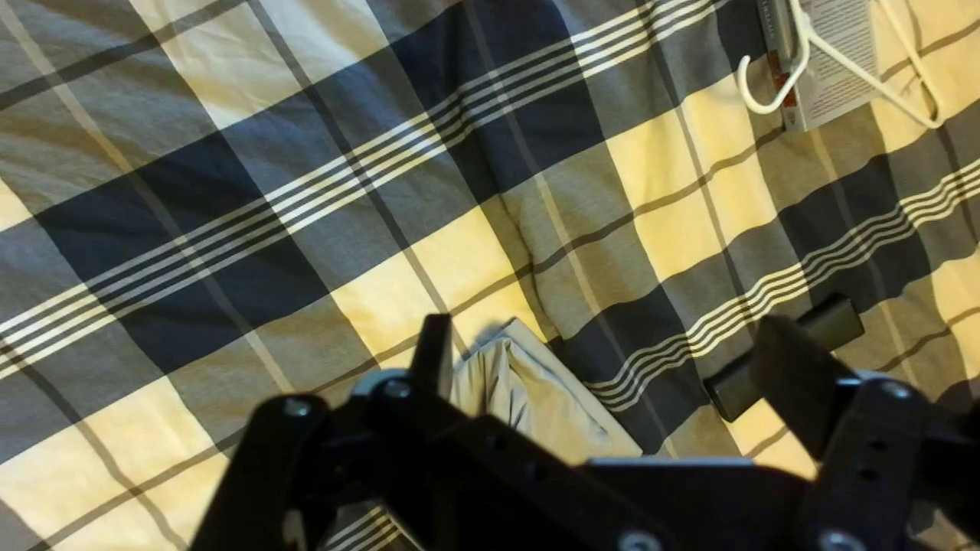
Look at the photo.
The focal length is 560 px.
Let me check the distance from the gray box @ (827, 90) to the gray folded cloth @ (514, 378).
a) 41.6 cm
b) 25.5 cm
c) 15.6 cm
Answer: a)
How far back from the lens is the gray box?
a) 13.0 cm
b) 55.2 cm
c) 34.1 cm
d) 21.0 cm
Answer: b)
